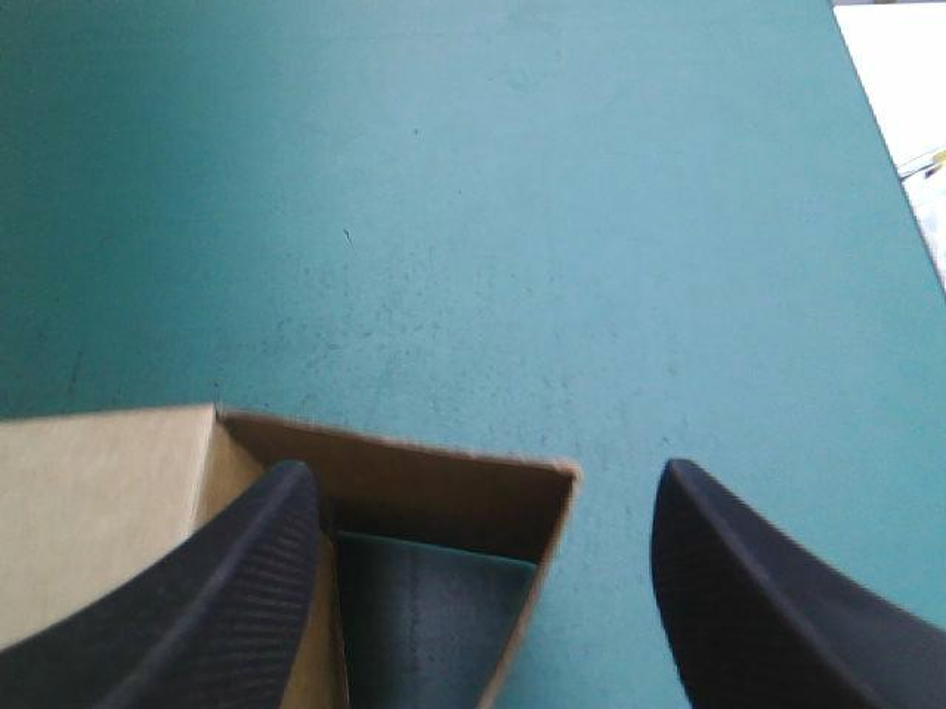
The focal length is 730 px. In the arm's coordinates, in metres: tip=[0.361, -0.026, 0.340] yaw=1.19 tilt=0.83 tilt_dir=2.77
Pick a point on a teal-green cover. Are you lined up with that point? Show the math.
Teal-green cover: pixel (602, 232)
Going straight down, the gripper lands at: (470, 628)
Offset right in the picture ≈ 0.077 m
Offset up in the picture ≈ 0.227 m
Picture right, in the arm's axes = (cos(yaw), sin(yaw)) = (cos(1.19), sin(1.19)) = (0.372, 0.928)
Picture up, in the arm's axes = (-sin(yaw), cos(yaw)) = (-0.928, 0.372)
Move = offset right · picture right + offset up · picture up = 0.077 · (0.372, 0.928) + 0.227 · (-0.928, 0.372) = (-0.182, 0.156) m
New position = tip + move = (0.361, -0.026) + (-0.182, 0.156) = (0.179, 0.130) m
Distance to move = √((-0.182)² + 0.156²) = 0.240 m
Lined up (within 0.02 m)? 0.240 ≥ 0.02, so no
